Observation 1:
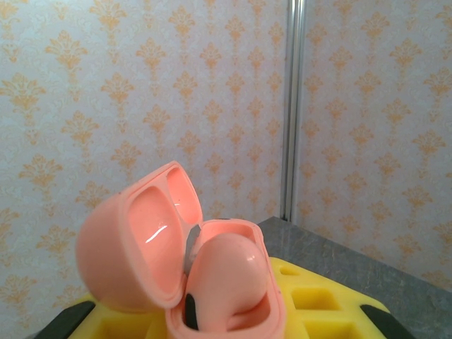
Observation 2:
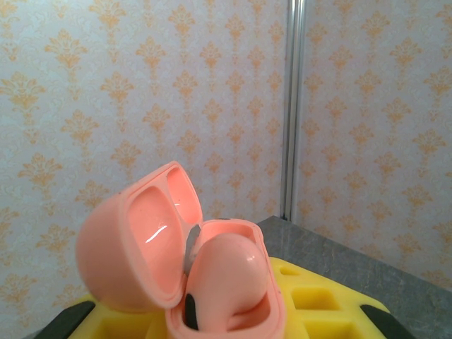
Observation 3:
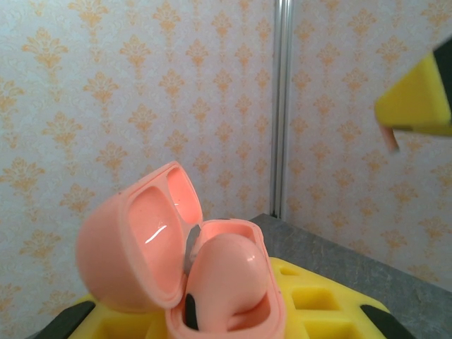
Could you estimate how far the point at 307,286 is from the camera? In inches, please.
about 2.7 inches
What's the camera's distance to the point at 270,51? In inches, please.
about 29.4 inches
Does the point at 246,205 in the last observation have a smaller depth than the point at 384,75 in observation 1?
no
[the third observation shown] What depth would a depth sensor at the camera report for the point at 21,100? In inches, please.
about 16.0 inches
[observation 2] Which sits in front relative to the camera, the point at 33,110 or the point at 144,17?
the point at 33,110
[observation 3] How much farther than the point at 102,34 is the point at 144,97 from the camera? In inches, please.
about 3.0 inches
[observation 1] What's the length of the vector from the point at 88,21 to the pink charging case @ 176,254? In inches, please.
about 19.5 inches
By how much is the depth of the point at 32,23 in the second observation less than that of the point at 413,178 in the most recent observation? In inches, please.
8.3 inches
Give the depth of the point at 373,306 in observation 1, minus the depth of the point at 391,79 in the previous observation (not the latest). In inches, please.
-21.5 inches
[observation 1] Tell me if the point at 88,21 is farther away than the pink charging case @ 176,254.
yes
